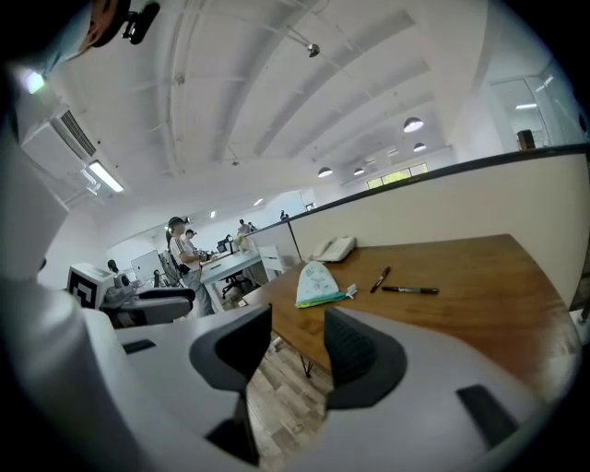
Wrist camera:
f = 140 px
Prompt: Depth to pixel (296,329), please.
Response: 32.3 cm

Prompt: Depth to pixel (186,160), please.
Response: 266.8 cm

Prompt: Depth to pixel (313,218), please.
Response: 91.8 cm

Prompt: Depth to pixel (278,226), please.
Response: 127.2 cm

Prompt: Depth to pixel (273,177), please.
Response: 447.5 cm

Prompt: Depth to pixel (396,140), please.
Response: 396.3 cm

